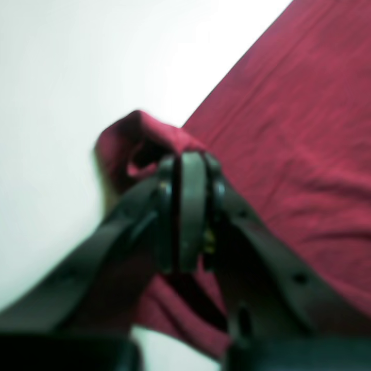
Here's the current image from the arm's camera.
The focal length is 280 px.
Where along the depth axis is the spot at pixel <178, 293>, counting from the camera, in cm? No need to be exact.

approximately 16 cm

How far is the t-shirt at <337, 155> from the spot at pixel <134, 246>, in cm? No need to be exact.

approximately 15 cm

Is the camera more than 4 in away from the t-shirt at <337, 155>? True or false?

true

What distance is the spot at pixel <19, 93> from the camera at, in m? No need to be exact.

approximately 0.16 m

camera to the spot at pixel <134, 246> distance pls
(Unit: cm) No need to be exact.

approximately 8 cm

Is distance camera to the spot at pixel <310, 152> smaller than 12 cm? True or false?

false

